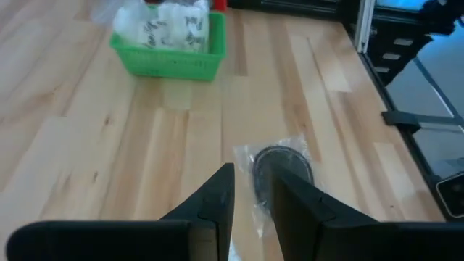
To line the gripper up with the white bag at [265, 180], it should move 2.8 cm right and 9.3 cm down.
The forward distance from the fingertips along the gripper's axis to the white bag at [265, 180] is 14.7 cm.
